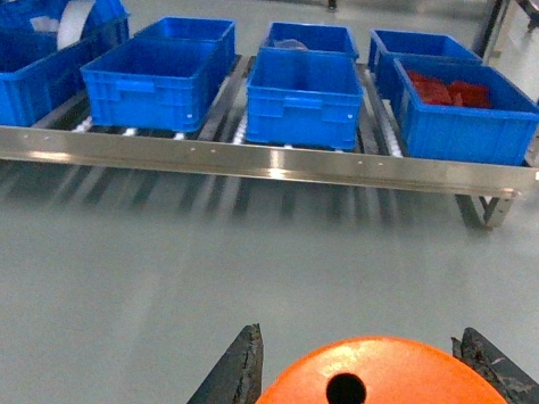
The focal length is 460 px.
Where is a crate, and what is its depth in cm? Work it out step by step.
Position in the image: (287, 99)
Endpoints: (248, 95), (360, 103)
Size in the image = sqrt((360 - 248)**2 + (103 - 95)**2) = 112 px
Actual size ~ 31.4 cm
Depth = focal length * actual size / size in the image = 460 * 31.4 / 112 = 129.0 cm
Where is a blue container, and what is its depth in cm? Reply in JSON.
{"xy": [433, 46], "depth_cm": 207.7}
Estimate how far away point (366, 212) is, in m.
1.70
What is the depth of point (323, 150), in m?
1.29
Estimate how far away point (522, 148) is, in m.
1.32
